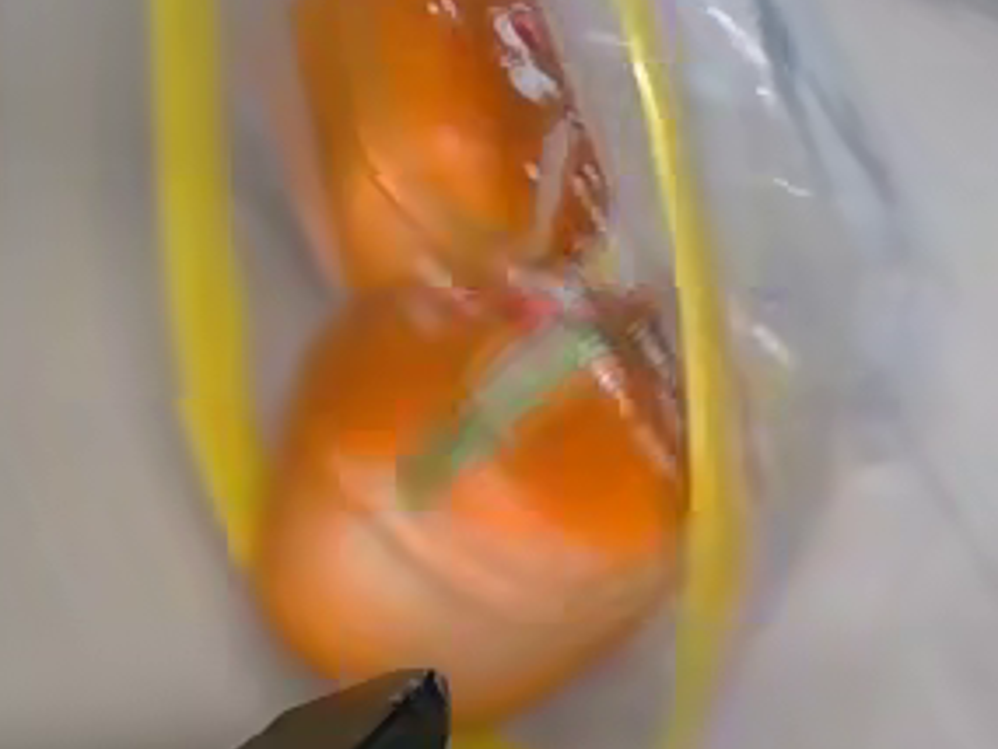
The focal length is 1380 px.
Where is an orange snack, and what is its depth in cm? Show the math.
Location: (460, 173)
Opposite edges: (310, 104), (557, 52)
Size in the image = sqrt((557 - 310)^2 + (104 - 52)^2) = 252 px
True size: about 2.8 cm
Depth = focal length * true size / size in the image = 1380 * 2.8 / 252 = 15.3 cm
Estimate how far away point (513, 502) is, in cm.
13.1
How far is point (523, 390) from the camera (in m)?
0.133
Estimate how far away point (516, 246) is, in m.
0.144
